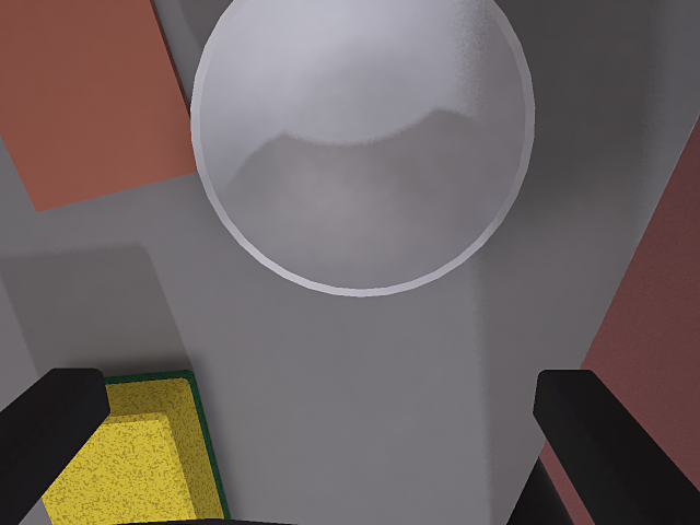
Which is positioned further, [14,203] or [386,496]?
[386,496]

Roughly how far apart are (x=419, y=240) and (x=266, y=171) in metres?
0.065

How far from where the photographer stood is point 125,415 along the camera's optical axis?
0.185m

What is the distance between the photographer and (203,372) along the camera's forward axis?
21.6 centimetres

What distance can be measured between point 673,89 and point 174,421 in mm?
237

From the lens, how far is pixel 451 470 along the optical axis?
232 mm

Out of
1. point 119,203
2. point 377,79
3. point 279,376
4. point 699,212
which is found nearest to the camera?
point 377,79

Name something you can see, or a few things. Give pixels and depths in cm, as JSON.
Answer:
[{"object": "tile", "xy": [90, 98], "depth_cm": 17.3}, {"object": "bowl", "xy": [362, 136], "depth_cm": 17.6}, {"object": "sponge", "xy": [143, 458], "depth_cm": 18.9}]

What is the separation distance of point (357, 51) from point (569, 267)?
0.409 feet

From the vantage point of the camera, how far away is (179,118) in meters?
0.174

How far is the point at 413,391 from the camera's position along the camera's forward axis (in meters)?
0.217

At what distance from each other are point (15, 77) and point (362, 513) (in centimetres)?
25.2

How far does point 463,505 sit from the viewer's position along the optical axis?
0.785 ft

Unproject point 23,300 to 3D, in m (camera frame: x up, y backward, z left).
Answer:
(-0.017, -0.205, 0.147)

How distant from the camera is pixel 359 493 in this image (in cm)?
23.8

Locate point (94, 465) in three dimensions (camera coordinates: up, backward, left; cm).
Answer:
(-8.5, -19.1, 10.7)

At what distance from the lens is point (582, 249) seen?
0.193 m

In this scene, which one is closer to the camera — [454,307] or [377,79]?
[377,79]
